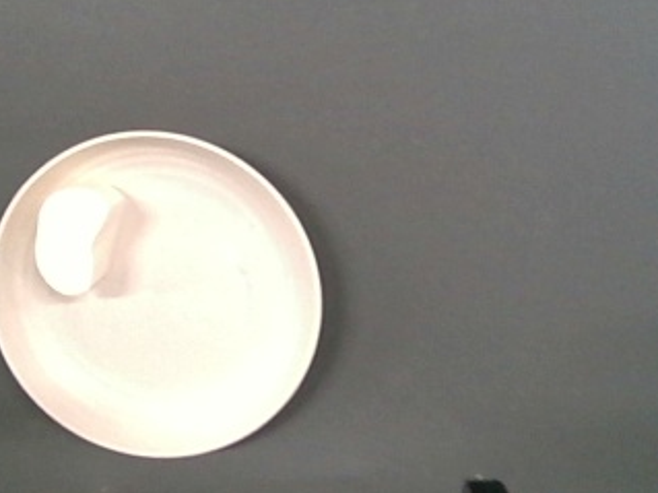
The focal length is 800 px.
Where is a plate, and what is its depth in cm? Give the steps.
Position in the image: (184, 349)
Endpoints: (154, 133), (154, 456)
Span in pixels = 456 − 133 = 323 px
True span ≈ 19.7 cm
Depth = focal length × true span / span in pixels = 800 × 19.7 / 323 = 48.8 cm
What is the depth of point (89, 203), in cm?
44.0
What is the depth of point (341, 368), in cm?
49.0
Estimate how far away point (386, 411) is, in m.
0.494
